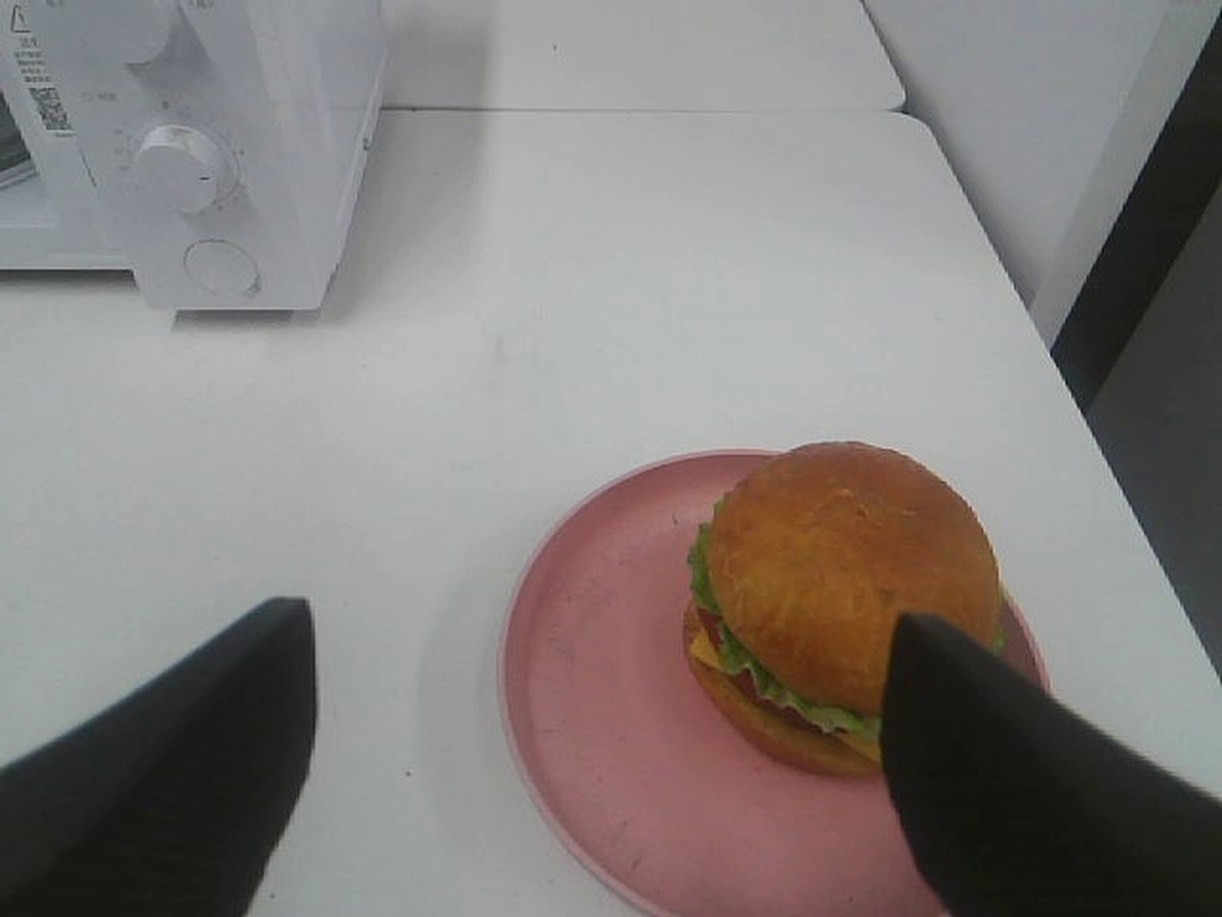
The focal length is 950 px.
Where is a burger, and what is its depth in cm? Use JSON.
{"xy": [839, 604], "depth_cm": 30.7}
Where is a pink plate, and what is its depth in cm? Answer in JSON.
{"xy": [594, 705], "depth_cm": 37.4}
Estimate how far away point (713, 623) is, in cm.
34.3
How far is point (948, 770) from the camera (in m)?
0.111
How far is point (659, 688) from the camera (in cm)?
38.0
